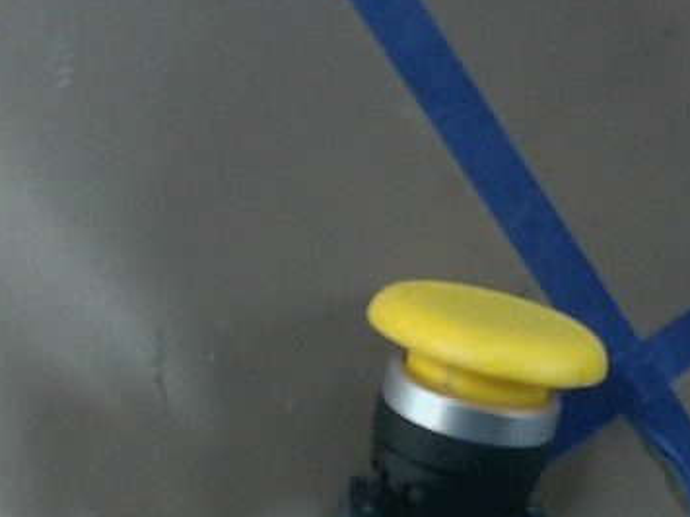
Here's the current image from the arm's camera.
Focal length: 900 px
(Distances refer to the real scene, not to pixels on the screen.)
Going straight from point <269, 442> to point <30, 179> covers 61 mm.
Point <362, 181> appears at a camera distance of 159 mm.
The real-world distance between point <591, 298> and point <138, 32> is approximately 91 mm.
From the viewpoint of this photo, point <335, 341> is 162 mm away.
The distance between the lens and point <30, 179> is 157 mm.
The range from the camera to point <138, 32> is 155 mm.
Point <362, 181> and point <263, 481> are 57 mm apart.
